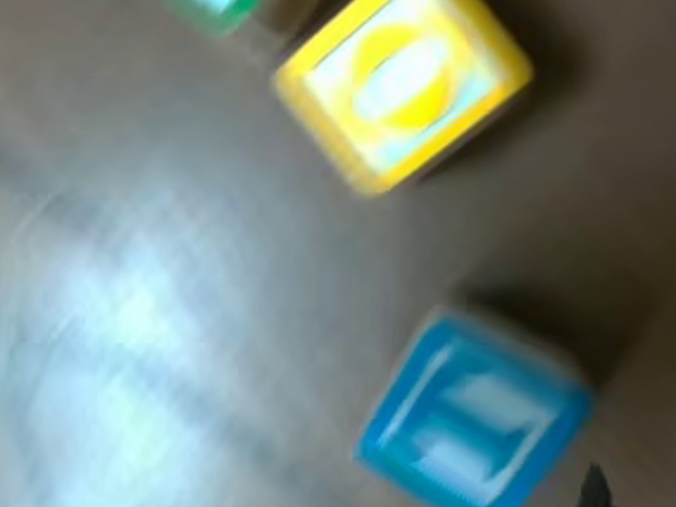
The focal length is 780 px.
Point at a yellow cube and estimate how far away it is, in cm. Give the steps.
Pixel: (393, 84)
Opposite edges: (346, 8), (457, 142)
Span in the image = sqrt((457 - 346)^2 + (142 - 8)^2) = 174 px
True span: about 3.0 cm
Distance = focal length * true span / span in the image = 780 * 3.0 / 174 = 13.4 cm
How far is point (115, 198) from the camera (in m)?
0.183
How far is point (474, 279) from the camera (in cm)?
16.0
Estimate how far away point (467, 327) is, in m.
0.139
